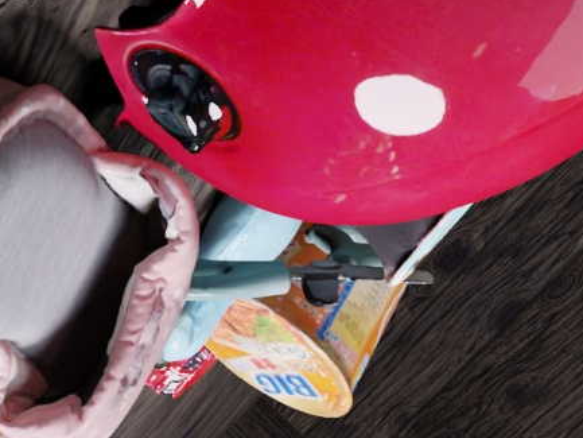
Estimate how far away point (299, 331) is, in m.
0.841
